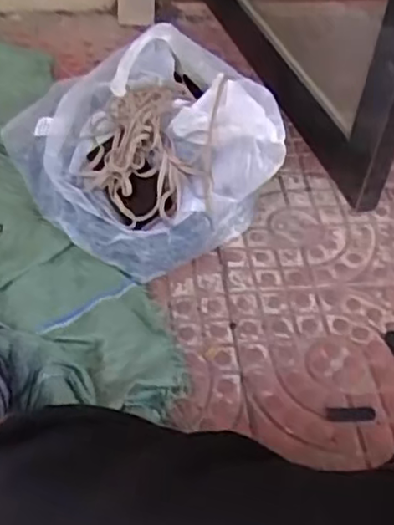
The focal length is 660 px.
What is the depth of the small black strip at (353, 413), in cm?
81.0
